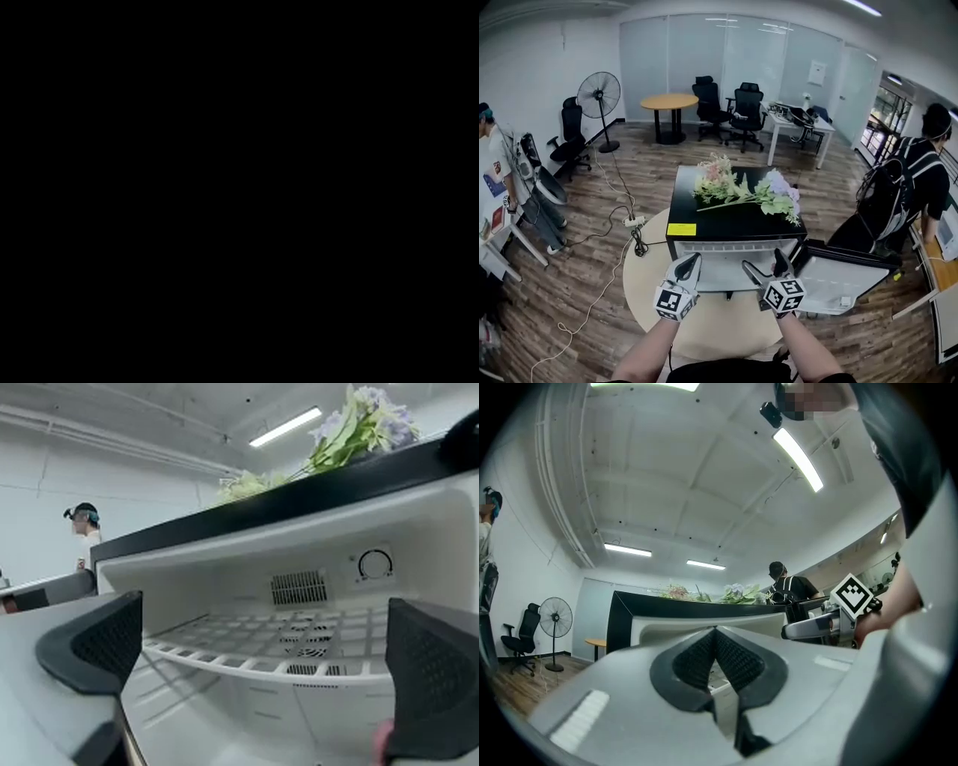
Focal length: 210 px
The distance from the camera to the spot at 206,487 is 3965 millimeters.
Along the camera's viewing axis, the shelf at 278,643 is 262 millimeters out.
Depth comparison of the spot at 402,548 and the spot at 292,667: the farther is the spot at 402,548.
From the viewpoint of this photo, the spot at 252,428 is 3606 millimeters away.
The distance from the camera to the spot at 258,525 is 128 millimeters.
